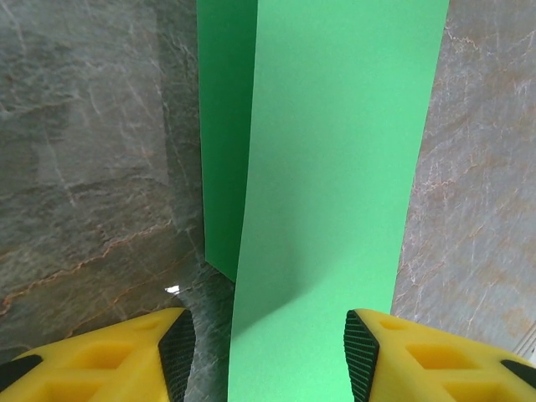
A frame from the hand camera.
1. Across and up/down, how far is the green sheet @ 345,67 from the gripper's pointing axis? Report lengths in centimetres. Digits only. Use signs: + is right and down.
[2.1, -6.6]
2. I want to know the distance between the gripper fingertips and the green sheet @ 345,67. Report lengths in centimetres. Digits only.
7.6
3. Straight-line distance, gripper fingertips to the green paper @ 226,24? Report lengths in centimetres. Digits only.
7.8
